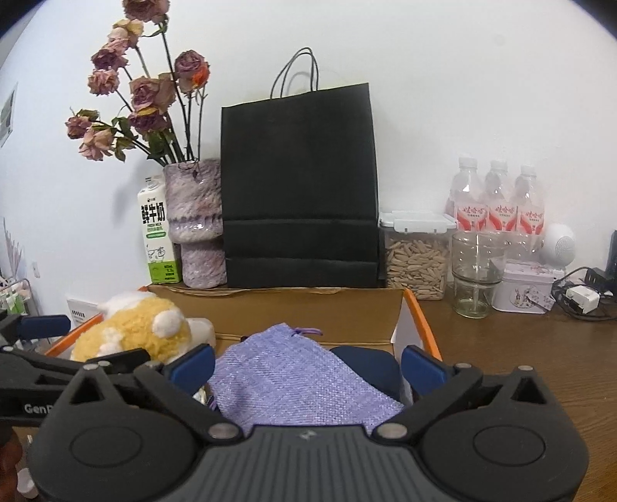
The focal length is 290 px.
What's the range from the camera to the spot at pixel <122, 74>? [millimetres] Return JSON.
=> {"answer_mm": 531}
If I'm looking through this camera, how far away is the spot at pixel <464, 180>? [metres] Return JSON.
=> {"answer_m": 0.408}
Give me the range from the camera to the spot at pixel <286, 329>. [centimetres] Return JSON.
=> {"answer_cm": 25.8}
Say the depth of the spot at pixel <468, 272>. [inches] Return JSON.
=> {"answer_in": 14.8}
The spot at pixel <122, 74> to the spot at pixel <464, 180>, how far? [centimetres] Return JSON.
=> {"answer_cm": 91.2}
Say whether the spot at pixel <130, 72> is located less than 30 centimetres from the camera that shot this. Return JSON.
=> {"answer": false}
